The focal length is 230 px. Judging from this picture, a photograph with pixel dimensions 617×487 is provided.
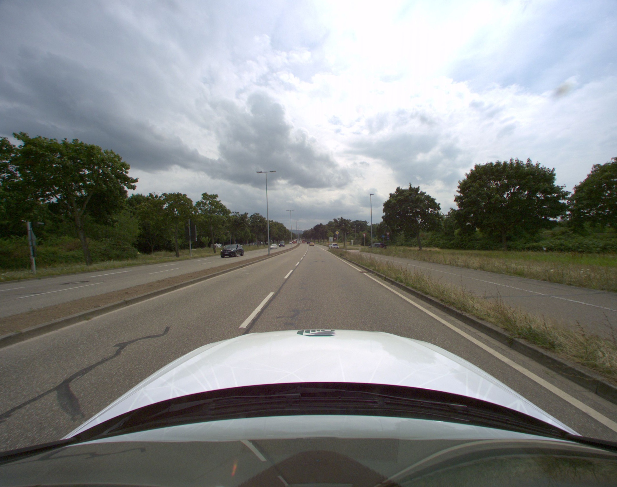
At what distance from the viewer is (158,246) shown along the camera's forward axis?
191ft

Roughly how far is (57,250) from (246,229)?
43748 millimetres

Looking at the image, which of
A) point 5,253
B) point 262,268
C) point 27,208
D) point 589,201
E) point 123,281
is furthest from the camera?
point 589,201

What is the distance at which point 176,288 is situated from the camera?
7.81 metres

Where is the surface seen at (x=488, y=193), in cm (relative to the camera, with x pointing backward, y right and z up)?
(-2836, 2161, 585)

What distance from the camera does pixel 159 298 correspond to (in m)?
6.60

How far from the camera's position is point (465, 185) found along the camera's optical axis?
31660 millimetres

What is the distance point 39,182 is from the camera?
1607 cm

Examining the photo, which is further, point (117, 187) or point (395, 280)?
point (117, 187)

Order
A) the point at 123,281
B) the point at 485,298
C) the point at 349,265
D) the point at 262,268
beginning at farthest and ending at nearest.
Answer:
1. the point at 349,265
2. the point at 262,268
3. the point at 123,281
4. the point at 485,298

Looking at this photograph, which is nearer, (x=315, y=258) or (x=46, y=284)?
(x=46, y=284)

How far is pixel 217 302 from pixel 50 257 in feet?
85.9

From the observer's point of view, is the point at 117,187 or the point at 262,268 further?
the point at 117,187

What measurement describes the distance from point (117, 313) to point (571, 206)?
4178cm

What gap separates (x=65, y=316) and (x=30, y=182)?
20.0 metres

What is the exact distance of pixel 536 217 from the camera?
27028 millimetres

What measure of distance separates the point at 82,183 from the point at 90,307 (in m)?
22.6

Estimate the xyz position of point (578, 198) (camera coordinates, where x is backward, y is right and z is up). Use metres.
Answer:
(-25.92, 29.79, 4.82)

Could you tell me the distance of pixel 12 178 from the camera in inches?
657

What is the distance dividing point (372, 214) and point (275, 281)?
91.0 feet

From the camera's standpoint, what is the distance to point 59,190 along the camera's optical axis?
67.0 feet

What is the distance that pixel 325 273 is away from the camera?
11.7 m

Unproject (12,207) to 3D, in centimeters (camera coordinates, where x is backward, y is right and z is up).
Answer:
(-1503, -1957, 225)
